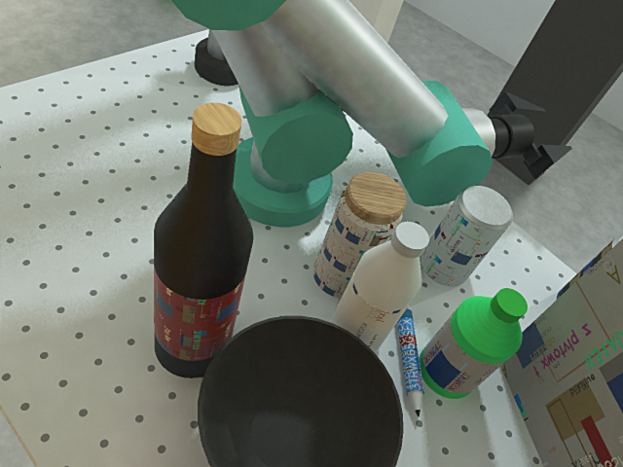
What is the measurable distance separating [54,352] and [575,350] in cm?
49.9

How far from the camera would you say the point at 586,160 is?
254.3 centimetres

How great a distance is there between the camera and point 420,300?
26.10 inches

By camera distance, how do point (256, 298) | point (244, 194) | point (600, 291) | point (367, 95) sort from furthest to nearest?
point (244, 194), point (256, 298), point (367, 95), point (600, 291)

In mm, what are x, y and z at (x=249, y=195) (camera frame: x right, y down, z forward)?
(-75, -47, 661)

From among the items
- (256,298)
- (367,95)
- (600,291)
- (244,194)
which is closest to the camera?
(600,291)

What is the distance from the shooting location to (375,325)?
0.527 m

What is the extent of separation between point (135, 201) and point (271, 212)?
0.539 feet

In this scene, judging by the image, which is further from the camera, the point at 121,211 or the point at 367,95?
the point at 121,211

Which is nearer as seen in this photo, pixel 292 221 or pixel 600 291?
pixel 600 291

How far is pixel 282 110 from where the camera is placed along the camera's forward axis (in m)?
0.567

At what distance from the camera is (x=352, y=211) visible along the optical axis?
0.534 m

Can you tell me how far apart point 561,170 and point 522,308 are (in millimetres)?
2188

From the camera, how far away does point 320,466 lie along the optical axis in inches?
20.09

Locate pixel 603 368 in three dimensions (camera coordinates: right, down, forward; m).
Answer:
(0.260, 0.120, 0.487)

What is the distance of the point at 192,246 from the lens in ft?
1.275

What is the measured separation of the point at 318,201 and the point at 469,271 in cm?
20.3

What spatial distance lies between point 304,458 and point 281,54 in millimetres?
380

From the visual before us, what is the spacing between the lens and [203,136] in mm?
329

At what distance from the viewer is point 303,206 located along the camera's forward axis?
66.8 centimetres

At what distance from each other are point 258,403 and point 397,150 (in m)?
0.319

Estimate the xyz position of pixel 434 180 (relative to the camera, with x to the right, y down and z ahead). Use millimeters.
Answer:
(145, -63, 644)

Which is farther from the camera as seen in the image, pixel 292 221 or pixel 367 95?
pixel 292 221
